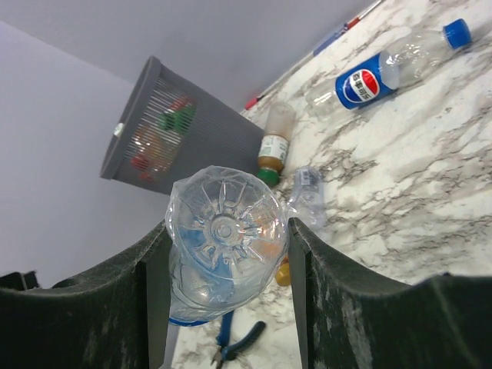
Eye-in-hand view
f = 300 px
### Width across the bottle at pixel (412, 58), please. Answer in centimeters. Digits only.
5.5

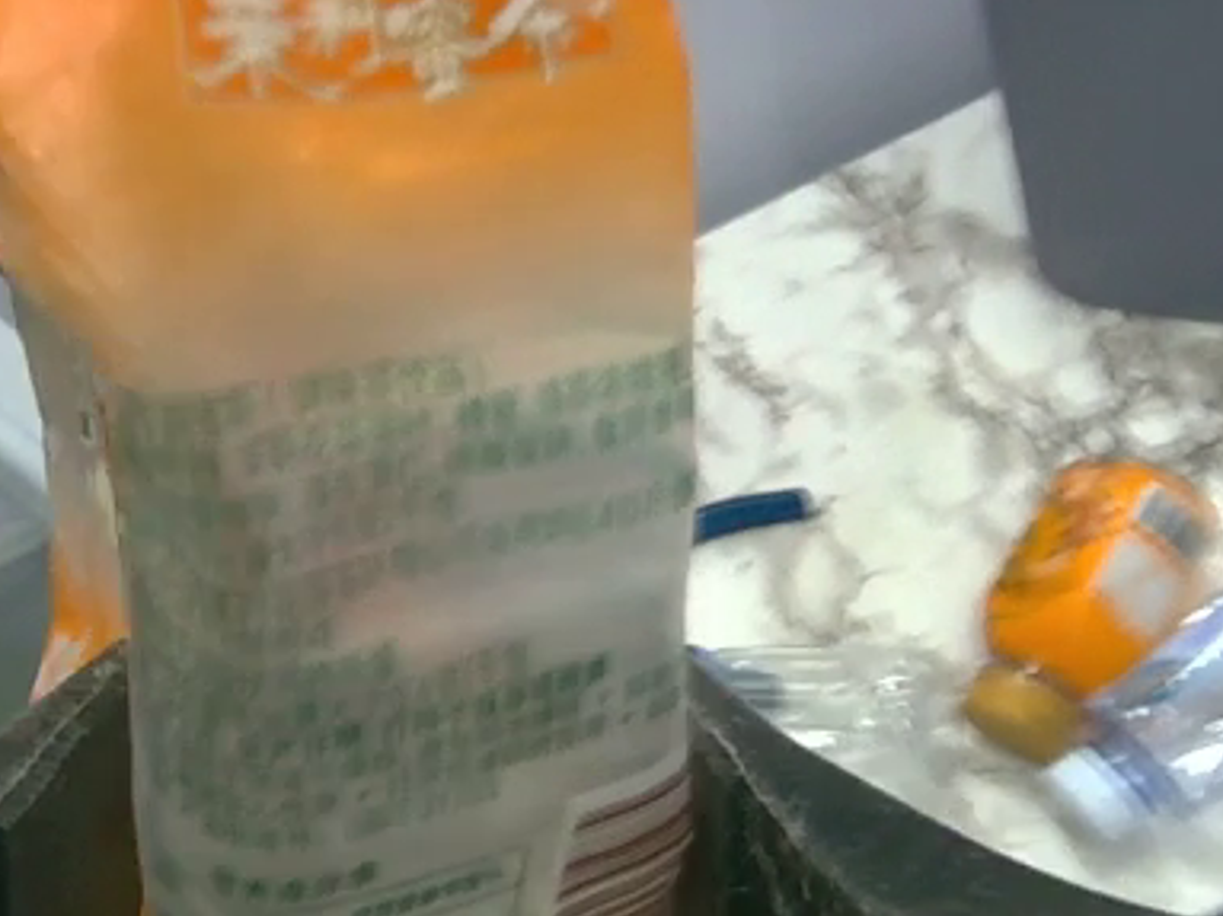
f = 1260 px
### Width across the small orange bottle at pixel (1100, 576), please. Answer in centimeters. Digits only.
6.1

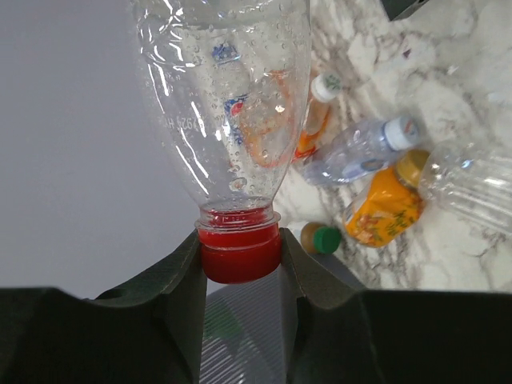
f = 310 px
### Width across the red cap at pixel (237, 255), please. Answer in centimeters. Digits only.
3.0

